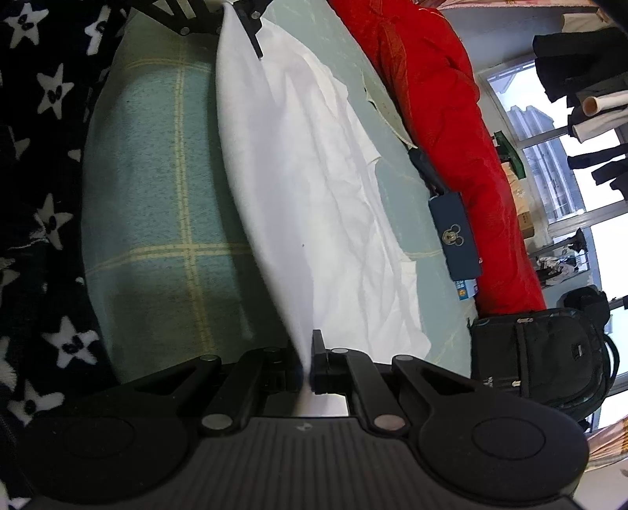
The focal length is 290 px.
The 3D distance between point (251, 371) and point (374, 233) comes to 227 millimeters.
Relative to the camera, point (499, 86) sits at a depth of 1846 millimeters.
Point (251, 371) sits 84 millimeters from the camera.
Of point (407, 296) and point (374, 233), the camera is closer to point (374, 233).
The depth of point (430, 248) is 514 millimeters.
